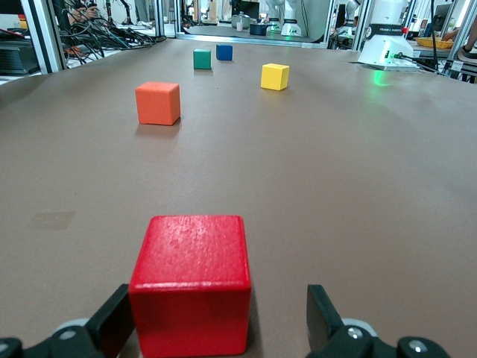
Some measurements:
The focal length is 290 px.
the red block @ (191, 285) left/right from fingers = 1 cm left
